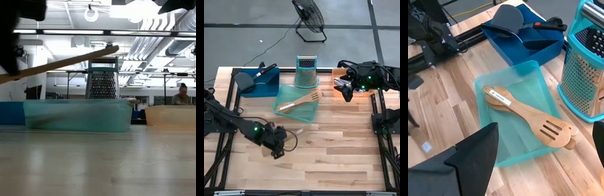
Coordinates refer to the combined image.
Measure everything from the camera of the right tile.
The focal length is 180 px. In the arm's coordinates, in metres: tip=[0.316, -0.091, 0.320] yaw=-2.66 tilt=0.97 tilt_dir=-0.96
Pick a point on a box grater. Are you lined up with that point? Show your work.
Box grater: at (593, 71)
Where the gripper would land if lowered straight down: (564, 191)
Offset right in the image ≈ 0.076 m
Offset up in the image ≈ 0.178 m
Image right, in the arm's axes = (cos(yaw), sin(yaw)) = (cos(-2.66), sin(-2.66)) = (-0.886, -0.463)
Image up, in the arm's axes = (-sin(yaw), cos(yaw)) = (0.463, -0.886)
Move = offset right × image right + offset up × image up = 0.076 × (-0.886, -0.463) + 0.178 × (0.463, -0.886) = (0.015, -0.193) m
New position = tip + move = (0.316, -0.091) + (0.015, -0.193) = (0.331, -0.284) m
Distance to move = √(0.015² + (-0.193)²) = 0.194 m
Lined up (within 0.02 m)? 0.194 ≥ 0.02, so no
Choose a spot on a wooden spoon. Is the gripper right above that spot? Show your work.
Wooden spoon: at (502, 99)
Where the gripper would land if lowered straight down: (564, 191)
Offset right in the image ≈ -0.146 m
Offset up in the image ≈ 0.222 m
Image right, in the arm's axes = (cos(yaw), sin(yaw)) = (cos(-2.66), sin(-2.66)) = (-0.886, -0.463)
Image up, in the arm's axes = (-sin(yaw), cos(yaw)) = (0.463, -0.886)
Move = offset right × image right + offset up × image up = -0.146 × (-0.886, -0.463) + 0.222 × (0.463, -0.886) = (0.232, -0.129) m
New position = tip + move = (0.316, -0.091) + (0.232, -0.129) = (0.548, -0.220) m
Distance to move = √(0.232² + (-0.129)²) = 0.265 m
Lined up (within 0.02 m)? 0.265 ≥ 0.02, so no
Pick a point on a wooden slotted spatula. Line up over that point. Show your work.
Wooden slotted spatula: at (544, 129)
Where the gripper would land if lowered straight down: (564, 191)
Offset right in the image ≈ -0.029 m
Offset up in the image ≈ 0.112 m
Image right, in the arm's axes = (cos(yaw), sin(yaw)) = (cos(-2.66), sin(-2.66)) = (-0.886, -0.463)
Image up, in the arm's axes = (-sin(yaw), cos(yaw)) = (0.463, -0.886)
Move = offset right × image right + offset up × image up = -0.029 × (-0.886, -0.463) + 0.112 × (0.463, -0.886) = (0.078, -0.086) m
New position = tip + move = (0.316, -0.091) + (0.078, -0.086) = (0.394, -0.177) m
Distance to move = √(0.078² + (-0.086)²) = 0.116 m
Lined up before the move (within 0.02 m)? 0.116 ≥ 0.02, so no
